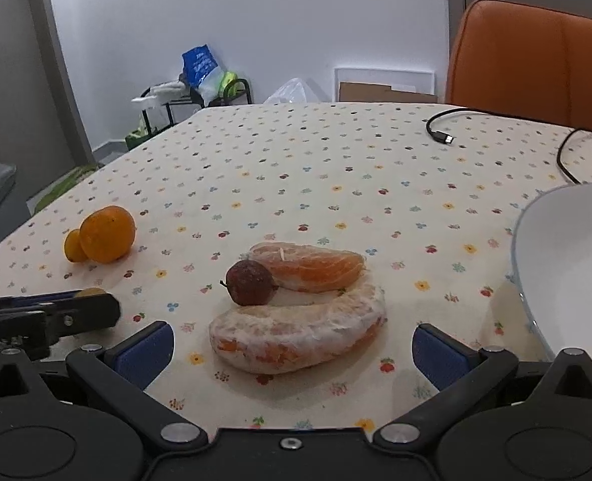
From where this photo was taken, how far away is point (x=359, y=152)? Answer in feet.
=> 1.1
So how far away from us is point (x=412, y=15) in this picture? Answer in feet.
=> 4.3
What's the camera depth reading for point (x=228, y=67)? Answer in feet.
=> 5.9
I need to know which is nearer the camera, point (x=349, y=322) or point (x=110, y=103).
=> point (x=349, y=322)
Which has the larger depth value, point (x=320, y=83) or point (x=320, y=190)?
=> point (x=320, y=83)
